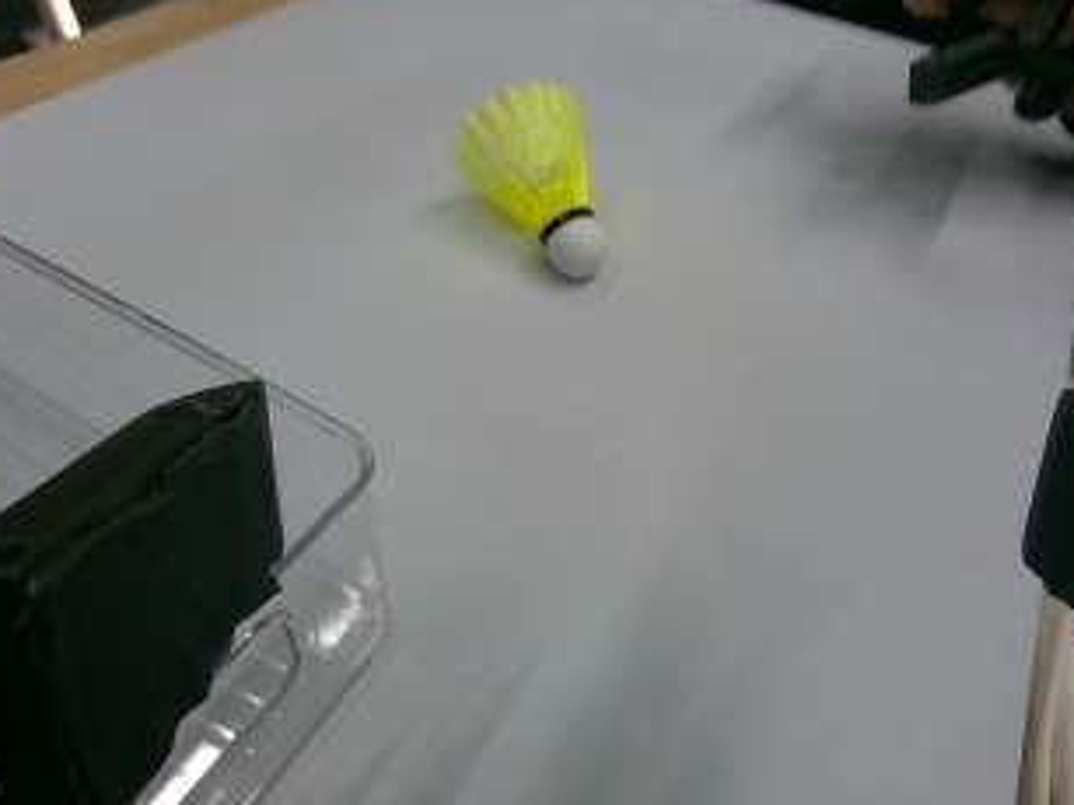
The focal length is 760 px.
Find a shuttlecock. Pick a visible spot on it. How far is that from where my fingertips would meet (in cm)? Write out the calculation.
Where the fingertips would meet: at (645, 436), depth ≈ 11.4 cm
Shuttlecock: at (523, 134), depth ≈ 32.6 cm
Ahead = object depth − fingertip depth = 32.6 − 11.4 = 21.2 cm
Right of the fingertips ≈ -3.5 cm
Down from the fingertips ≈ -11.5 cm
Total distance = √(ahead² + right² + down²) = √(21.2² + (-3.5)² + (-11.5)²) = 24.4 cm
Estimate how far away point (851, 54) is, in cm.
55.3
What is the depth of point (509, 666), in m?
0.217
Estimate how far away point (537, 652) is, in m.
0.221
